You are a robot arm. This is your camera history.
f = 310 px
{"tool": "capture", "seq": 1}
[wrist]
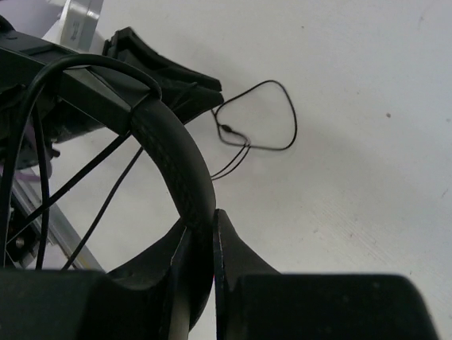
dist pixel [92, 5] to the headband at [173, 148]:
9.2 in
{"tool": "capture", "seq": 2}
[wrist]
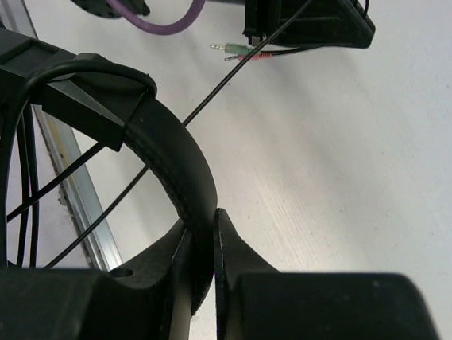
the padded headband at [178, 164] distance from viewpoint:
4.0 in
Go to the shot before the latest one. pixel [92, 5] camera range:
10.5 in
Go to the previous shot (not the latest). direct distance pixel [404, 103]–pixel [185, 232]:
17.7 in
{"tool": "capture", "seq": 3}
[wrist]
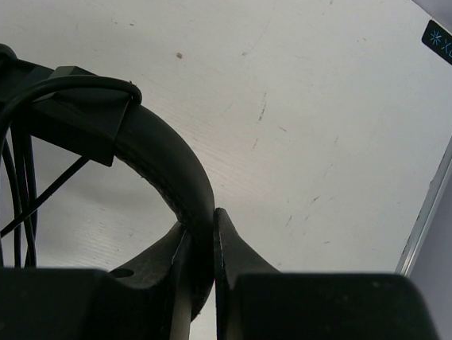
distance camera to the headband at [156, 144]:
3.7 in
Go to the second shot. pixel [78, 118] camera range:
3.5 in
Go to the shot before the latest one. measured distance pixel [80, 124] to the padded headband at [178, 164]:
1.2 in
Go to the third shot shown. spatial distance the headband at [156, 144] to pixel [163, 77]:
10.2 in
